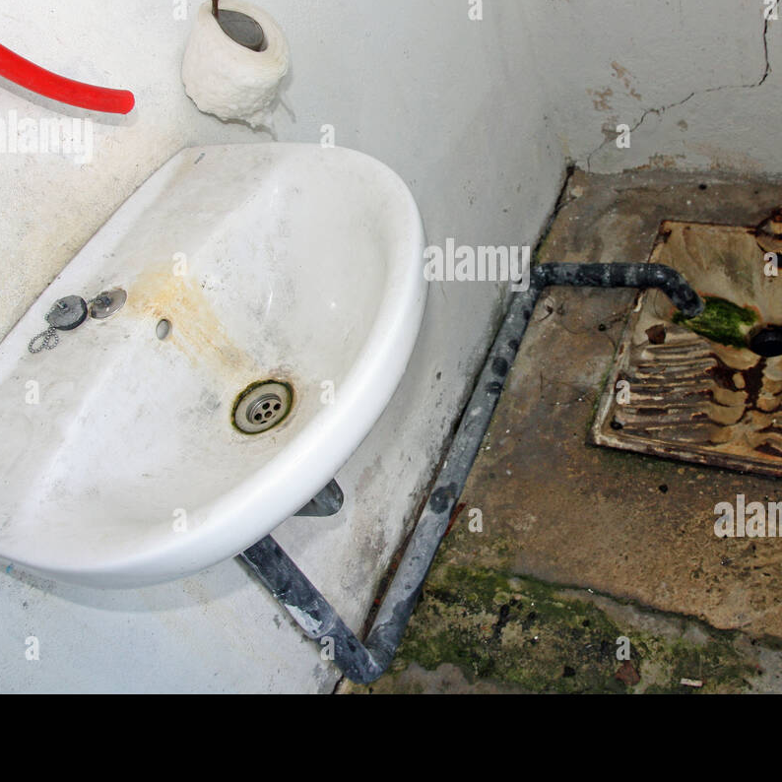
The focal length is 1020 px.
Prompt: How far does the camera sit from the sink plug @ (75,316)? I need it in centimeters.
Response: Along the camera's viewing axis, the sink plug @ (75,316) is 75.9 cm out.

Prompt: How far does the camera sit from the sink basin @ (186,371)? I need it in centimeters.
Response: Along the camera's viewing axis, the sink basin @ (186,371) is 79.1 cm out.

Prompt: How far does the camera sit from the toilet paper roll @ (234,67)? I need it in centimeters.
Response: Along the camera's viewing axis, the toilet paper roll @ (234,67) is 83.6 cm out.

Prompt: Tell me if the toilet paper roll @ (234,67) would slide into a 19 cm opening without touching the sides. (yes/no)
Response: Yes.

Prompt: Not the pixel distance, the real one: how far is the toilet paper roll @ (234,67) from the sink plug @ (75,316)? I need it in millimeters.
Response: The vector from the toilet paper roll @ (234,67) to the sink plug @ (75,316) has a length of 241 mm.

